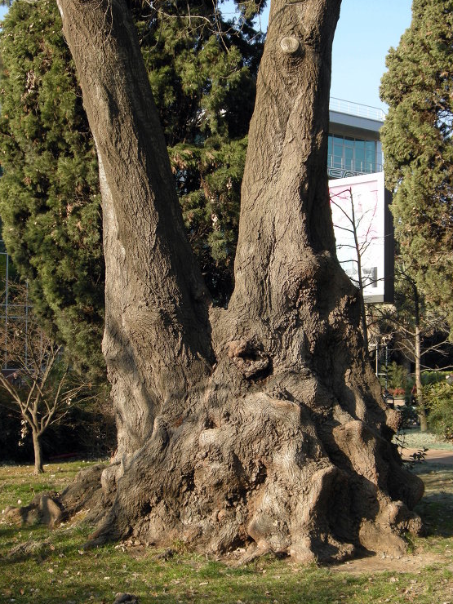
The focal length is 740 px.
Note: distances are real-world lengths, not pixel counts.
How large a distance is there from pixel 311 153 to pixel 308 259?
3.47 ft

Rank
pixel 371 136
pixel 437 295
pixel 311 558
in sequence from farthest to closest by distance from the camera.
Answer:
pixel 371 136 > pixel 437 295 > pixel 311 558

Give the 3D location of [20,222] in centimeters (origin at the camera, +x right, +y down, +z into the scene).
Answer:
(-307, -119, 1116)

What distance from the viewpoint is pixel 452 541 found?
6979 millimetres

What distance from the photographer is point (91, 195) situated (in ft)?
35.4

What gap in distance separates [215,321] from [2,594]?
3.13 meters

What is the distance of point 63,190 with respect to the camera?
1081 cm

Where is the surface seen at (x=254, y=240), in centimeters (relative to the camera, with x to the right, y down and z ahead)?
(28, -61, 744)

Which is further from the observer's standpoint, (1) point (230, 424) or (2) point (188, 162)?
(2) point (188, 162)

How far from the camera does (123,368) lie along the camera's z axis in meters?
7.57

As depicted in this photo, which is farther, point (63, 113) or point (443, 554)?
point (63, 113)

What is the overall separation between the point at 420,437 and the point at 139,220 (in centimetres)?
1295

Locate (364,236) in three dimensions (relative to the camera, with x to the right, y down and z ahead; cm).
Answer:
(337, -161, 1819)

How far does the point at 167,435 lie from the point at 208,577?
146cm

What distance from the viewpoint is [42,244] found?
1076 cm

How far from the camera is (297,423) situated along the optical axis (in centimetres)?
661

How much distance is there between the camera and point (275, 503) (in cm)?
649

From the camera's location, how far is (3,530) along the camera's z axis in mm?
7781

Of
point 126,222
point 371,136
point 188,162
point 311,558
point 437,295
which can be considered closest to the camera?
point 311,558

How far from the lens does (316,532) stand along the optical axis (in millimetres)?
6369

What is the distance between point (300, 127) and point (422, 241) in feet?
30.2

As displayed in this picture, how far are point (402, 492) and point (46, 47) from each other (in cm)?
805

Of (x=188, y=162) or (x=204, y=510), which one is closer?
(x=204, y=510)
